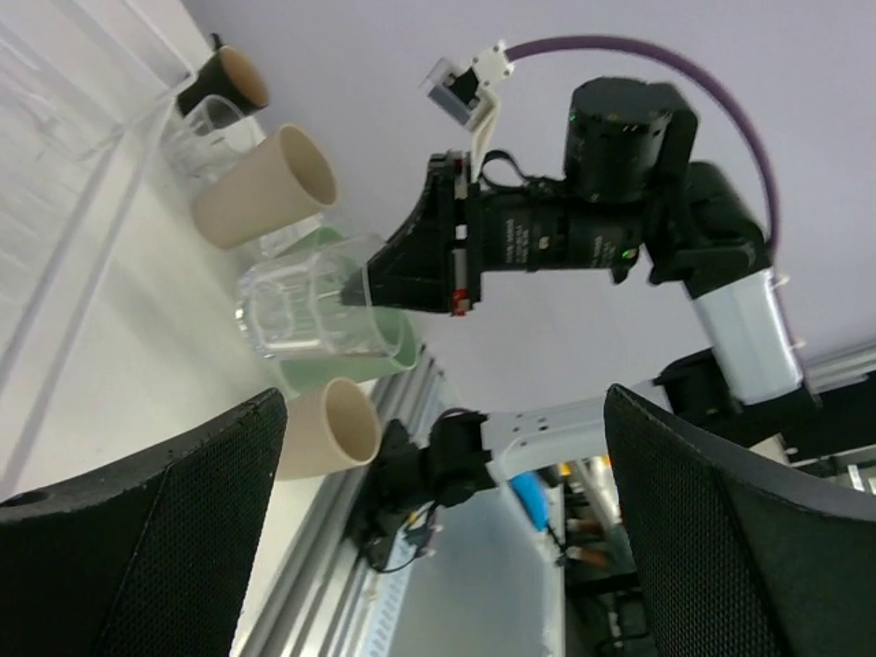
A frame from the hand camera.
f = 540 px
The mint green cup located at (305, 375) would fall on which page of a book spread, right or left, if the image is printed mirrored?
A. left
B. right
Answer: B
The mint green cup located at (305, 375) sits toward which compass direction, east or west, if this photo was taken with the camera level and looking south?
A. east
B. west
Answer: A
